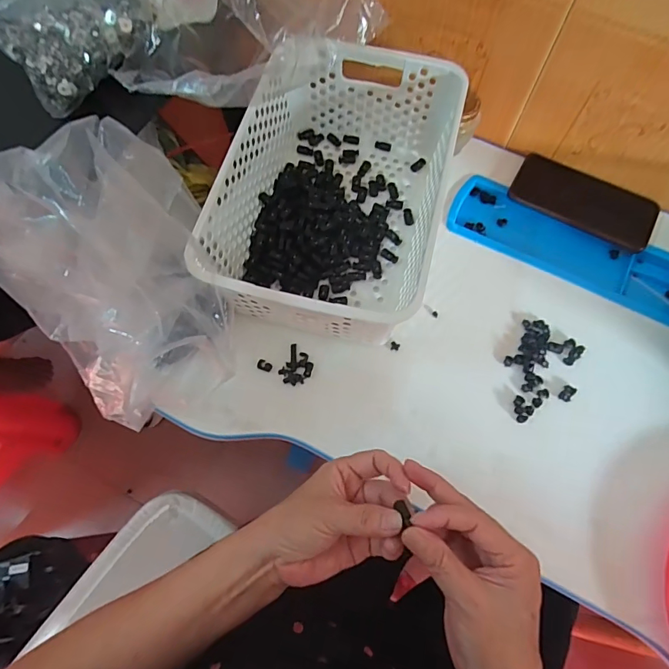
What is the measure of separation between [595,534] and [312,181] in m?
0.480

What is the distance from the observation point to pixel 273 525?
1.086 ft

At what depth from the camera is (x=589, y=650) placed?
1071mm

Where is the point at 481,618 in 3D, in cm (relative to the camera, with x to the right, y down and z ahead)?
(8.9, 17.2, 27.1)

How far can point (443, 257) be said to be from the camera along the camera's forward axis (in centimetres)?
50.9

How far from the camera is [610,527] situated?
408 millimetres

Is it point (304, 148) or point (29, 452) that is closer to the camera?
point (304, 148)

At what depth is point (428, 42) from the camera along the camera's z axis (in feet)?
1.715

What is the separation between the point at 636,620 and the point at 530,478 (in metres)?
0.130

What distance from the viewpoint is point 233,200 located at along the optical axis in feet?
1.486

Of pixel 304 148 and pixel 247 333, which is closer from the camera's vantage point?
pixel 247 333

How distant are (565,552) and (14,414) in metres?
1.044

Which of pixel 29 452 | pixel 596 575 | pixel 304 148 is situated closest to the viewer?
pixel 596 575

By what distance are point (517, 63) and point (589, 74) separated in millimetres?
76

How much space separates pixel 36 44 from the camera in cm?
44.1

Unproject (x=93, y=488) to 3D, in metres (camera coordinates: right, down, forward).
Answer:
(-0.569, 0.362, 1.051)

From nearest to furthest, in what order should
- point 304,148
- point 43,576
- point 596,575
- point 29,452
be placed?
point 596,575, point 304,148, point 43,576, point 29,452

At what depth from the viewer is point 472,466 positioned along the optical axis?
0.432 m

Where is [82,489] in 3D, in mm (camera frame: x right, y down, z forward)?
(-595, 366, 1054)

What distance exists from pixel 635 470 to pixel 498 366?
159 millimetres

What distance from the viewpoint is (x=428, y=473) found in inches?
12.69

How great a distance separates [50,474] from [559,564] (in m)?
1.068

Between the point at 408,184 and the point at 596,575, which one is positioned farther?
the point at 408,184
